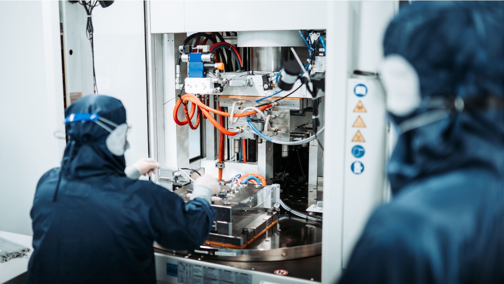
the worker in blue coveralls @ column 108, row 206 range from camera = 2.44 metres
